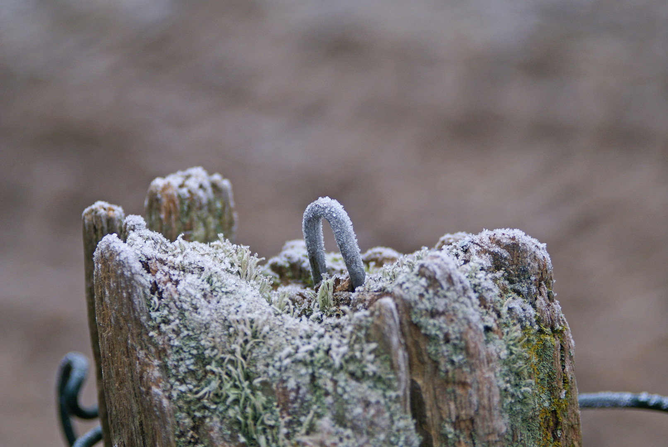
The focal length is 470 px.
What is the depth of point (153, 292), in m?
0.089
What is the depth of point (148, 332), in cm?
8.7
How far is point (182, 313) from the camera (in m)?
0.087
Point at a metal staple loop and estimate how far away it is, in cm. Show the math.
Location: (340, 237)
Endpoints: (314, 201), (353, 289)
Span in the image = √((353 − 314)² + (289 − 201)²) = 96 px
True span ≈ 2.0 cm
Distance = focal length × true span ÷ span in the image = 470 × 2.0 ÷ 96 = 9.8 cm
